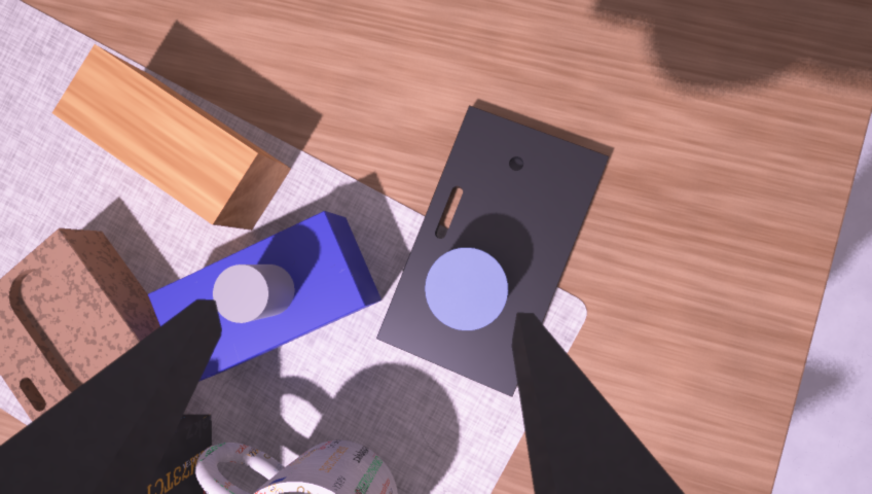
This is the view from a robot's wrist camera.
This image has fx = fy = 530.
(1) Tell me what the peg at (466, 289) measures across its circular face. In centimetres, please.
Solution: 4
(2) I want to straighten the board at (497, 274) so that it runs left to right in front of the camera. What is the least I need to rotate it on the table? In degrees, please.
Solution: 68
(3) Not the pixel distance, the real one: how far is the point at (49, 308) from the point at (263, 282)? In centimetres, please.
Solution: 16
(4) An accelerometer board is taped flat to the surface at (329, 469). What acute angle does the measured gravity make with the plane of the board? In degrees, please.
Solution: 2
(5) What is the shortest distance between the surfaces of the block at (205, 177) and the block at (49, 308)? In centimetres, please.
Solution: 5
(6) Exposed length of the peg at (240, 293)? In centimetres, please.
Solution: 3
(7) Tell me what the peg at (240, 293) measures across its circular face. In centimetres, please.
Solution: 3
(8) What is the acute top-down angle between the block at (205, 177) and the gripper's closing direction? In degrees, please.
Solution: 31
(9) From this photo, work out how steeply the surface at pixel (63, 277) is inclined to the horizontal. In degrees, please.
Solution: 0
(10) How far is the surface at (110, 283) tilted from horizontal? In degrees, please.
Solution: 90
